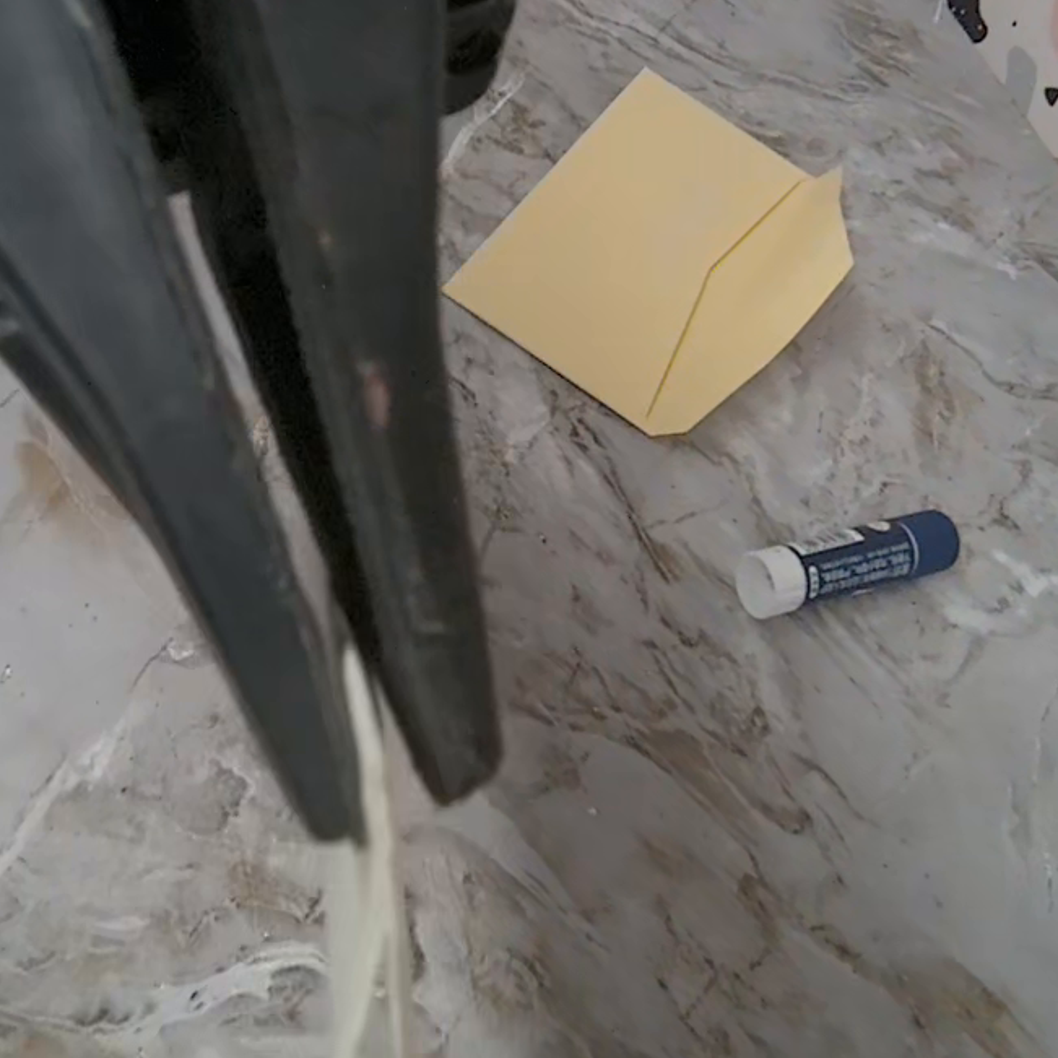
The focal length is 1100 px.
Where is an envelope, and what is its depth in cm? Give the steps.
Position in the image: (668, 252)
Edge pixels: (560, 161), (778, 352)
Span in the image = √((778 − 560)² + (352 − 161)²) = 290 px
Actual span ≈ 14.2 cm
Distance from the camera = focal length × actual span / span in the image = 1100 × 14.2 / 290 = 53.9 cm
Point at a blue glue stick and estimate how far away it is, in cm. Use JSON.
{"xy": [896, 550], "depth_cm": 44.5}
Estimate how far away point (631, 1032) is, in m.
0.347
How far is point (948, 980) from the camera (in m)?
0.382
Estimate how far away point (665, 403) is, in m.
0.484
